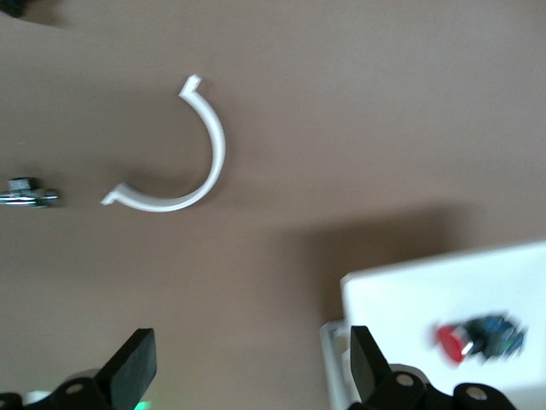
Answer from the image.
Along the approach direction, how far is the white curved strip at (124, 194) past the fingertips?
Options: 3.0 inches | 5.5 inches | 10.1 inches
10.1 inches
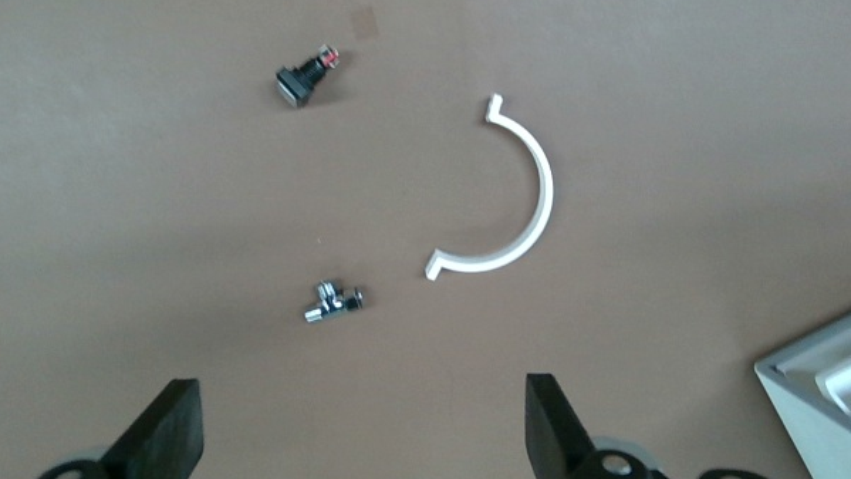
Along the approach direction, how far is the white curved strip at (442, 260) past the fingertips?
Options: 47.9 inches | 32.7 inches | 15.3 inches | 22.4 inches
15.3 inches
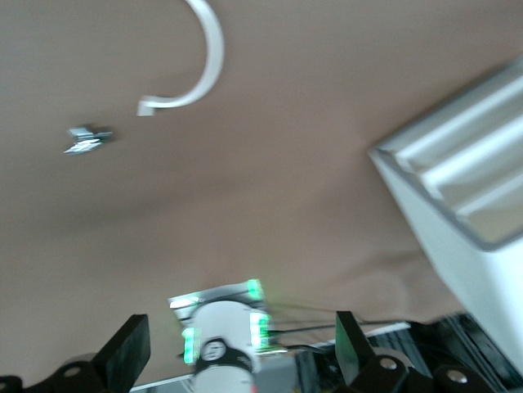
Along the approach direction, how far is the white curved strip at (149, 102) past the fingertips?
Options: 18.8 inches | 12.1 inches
12.1 inches
